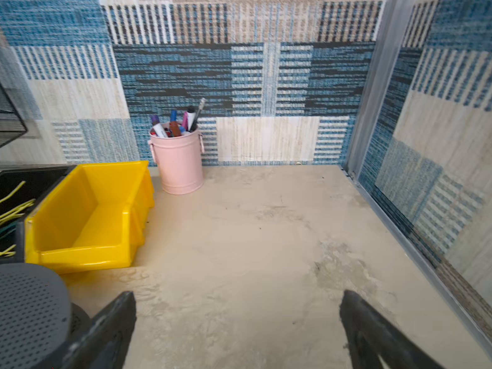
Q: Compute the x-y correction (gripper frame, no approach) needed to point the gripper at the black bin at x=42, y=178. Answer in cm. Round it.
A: left by 33; down by 7
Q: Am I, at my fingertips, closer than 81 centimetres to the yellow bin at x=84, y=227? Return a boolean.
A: True
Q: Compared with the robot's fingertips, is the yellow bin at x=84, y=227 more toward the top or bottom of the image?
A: Top
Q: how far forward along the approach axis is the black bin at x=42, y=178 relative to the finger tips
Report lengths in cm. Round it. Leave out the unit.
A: 27
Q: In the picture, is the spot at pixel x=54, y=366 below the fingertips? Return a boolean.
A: True
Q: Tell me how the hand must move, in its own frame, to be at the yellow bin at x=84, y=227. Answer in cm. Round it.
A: left by 25; down by 13; forward by 23
